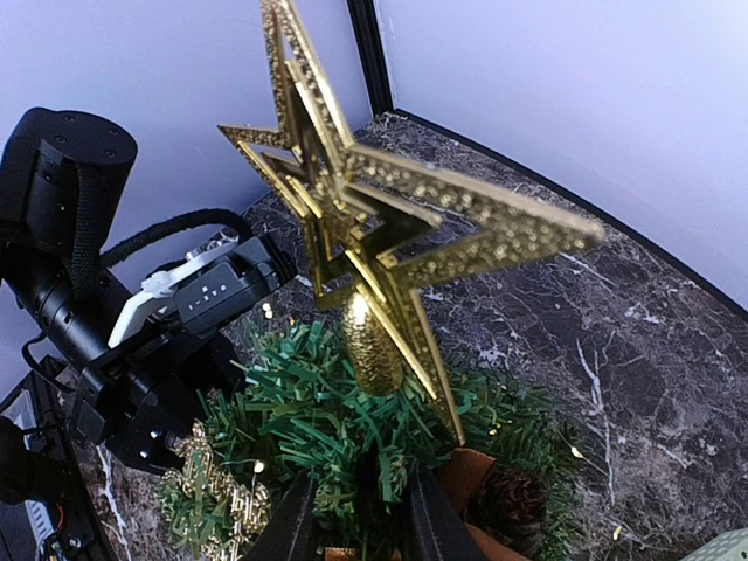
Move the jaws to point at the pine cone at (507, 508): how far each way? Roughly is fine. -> 4cm to the right / 0cm down
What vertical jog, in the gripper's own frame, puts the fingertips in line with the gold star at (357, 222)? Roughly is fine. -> 7cm up
